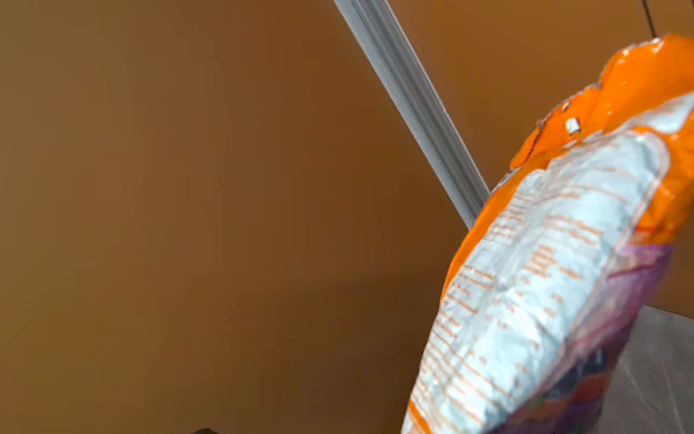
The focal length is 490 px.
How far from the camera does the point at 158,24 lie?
559mm

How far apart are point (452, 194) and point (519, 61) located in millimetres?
270

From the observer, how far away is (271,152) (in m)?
0.626

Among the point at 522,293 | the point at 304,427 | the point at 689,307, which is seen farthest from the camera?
the point at 304,427

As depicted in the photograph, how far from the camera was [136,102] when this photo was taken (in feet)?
1.838

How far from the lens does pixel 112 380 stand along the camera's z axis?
0.583 meters

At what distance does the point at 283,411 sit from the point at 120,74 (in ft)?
1.394

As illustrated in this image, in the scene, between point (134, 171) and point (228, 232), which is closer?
point (134, 171)

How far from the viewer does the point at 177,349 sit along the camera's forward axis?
60.7cm

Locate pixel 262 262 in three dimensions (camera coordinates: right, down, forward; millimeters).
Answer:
(-100, 53, 637)

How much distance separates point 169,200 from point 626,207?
56.3 centimetres

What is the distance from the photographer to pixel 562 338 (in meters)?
0.075

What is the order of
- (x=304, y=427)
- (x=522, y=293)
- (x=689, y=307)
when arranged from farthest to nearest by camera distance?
(x=304, y=427) > (x=689, y=307) > (x=522, y=293)

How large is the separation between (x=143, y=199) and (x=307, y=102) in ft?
0.708

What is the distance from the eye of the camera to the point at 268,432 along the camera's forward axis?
2.188 feet

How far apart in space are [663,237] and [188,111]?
0.566m

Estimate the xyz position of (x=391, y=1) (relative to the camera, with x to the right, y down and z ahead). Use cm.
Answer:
(6.0, -25.4, 61.7)

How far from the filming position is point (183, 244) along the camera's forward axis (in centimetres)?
59.6

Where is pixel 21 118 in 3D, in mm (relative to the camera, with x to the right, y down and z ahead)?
(-300, -86, 521)

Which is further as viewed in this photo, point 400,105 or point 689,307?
point 400,105

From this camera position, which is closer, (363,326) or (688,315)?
(688,315)

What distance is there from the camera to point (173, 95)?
573mm

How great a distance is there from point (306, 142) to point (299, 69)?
84 millimetres
